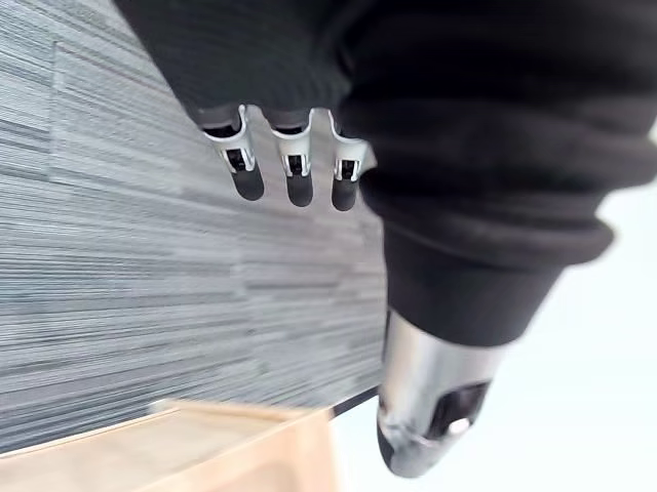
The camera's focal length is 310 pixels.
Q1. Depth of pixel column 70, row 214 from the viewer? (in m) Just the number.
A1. 0.511

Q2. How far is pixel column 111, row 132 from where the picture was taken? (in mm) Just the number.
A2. 582

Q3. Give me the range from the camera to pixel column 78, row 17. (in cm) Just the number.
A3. 57.9

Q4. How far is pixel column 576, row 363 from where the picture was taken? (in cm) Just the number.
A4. 95.1

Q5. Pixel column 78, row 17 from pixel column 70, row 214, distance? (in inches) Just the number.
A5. 15.6

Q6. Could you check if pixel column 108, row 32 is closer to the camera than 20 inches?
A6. no

